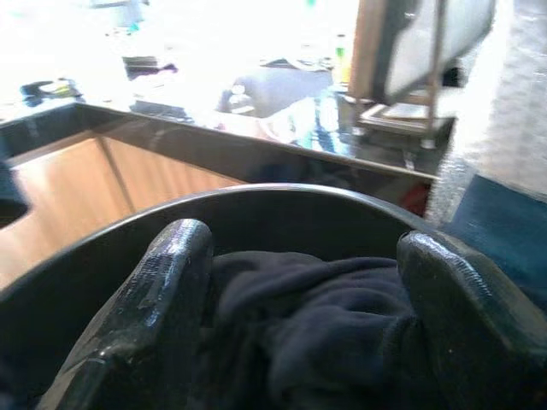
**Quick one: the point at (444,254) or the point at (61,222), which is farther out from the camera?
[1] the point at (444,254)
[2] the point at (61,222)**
[2] the point at (61,222)

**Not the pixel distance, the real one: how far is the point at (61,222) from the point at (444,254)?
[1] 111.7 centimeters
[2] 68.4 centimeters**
[1] 111.7 centimeters

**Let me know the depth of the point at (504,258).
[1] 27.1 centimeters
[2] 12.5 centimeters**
[1] 27.1 centimeters

